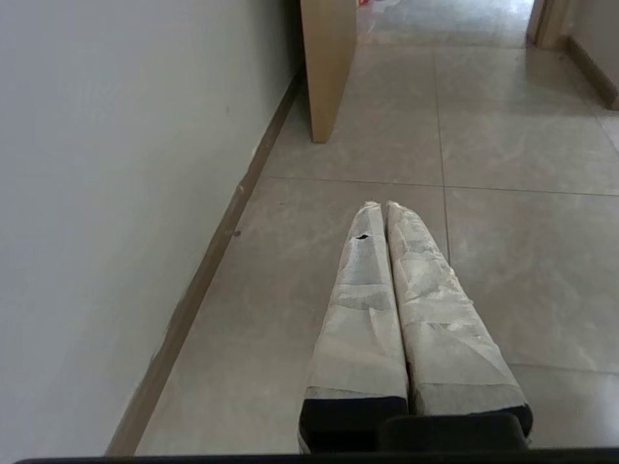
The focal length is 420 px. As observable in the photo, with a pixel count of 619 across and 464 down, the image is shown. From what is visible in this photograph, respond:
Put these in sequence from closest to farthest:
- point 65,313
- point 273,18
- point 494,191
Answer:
point 65,313 < point 494,191 < point 273,18

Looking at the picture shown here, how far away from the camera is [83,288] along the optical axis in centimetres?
65.4

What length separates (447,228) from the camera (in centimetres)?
115.0

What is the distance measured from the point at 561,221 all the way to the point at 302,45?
1352 mm

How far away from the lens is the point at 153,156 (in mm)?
811

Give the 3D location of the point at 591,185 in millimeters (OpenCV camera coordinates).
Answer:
(881, -145, 1236)

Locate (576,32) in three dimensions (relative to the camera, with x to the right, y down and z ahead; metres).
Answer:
(1.277, -0.957, 1.906)

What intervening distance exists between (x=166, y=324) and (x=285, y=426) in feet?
1.06

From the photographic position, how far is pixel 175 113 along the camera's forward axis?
0.88m

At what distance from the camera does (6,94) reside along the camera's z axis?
51.0cm

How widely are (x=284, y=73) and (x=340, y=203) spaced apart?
2.275ft

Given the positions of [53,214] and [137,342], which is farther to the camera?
[137,342]

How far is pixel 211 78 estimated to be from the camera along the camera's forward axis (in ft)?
3.38

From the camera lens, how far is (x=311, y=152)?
1.48m

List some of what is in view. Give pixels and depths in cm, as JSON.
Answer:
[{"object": "hallway floor", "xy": [547, 245], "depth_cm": 106.9}]

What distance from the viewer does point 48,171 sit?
574mm

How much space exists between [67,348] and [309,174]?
897 mm

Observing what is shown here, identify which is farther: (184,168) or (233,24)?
(233,24)
